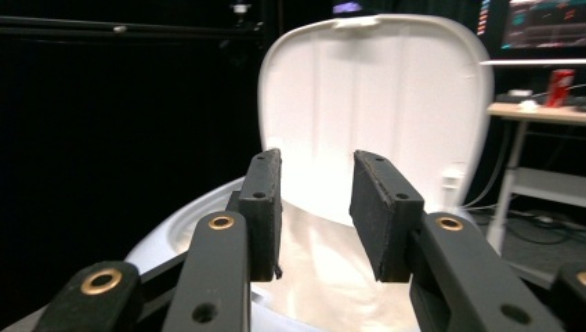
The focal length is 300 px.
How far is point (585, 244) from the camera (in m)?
1.536
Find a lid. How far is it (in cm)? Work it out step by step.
Location: (375, 83)
Endpoints: (261, 128), (486, 108)
Size in pixels = sqrt((486 - 261)^2 + (128 - 108)^2) = 226 px
Actual size: about 17.2 cm
Distance = focal length * actual size / size in pixels = 300 * 17.2 / 226 = 22.8 cm
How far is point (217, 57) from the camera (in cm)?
126.0
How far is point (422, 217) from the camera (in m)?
0.075
